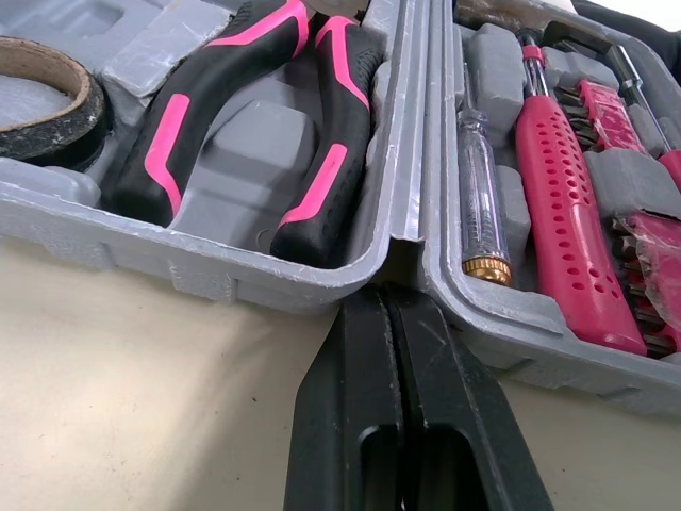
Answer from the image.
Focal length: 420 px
(1) Measure how far the spot at (244, 285) and the pink-handled pliers at (205, 88) are from each other.
Solution: about 53 millimetres
(2) Would you say the spot at (522, 70) lies more than 100 millimetres from where the camera is?
Solution: yes
(3) So how far away from us is the pink-handled pliers at (205, 88) in this picture?
Solution: about 101 millimetres
(4) Estimate the distance from the camera to the spot at (362, 84).
Solution: about 122 millimetres
(5) How much distance separates the camera from the spot at (244, 285)?
Solution: about 81 millimetres
(6) What distance separates the open grey plastic tool case at (213, 280) from the spot at (545, 65)?
Solution: about 165 millimetres
(7) What's the spatial distance between the spot at (583, 86) and the spot at (304, 284)?
Solution: about 157 millimetres
(8) What's the 3D distance the spot at (522, 70) to the spot at (362, 84)?
Solution: about 76 millimetres
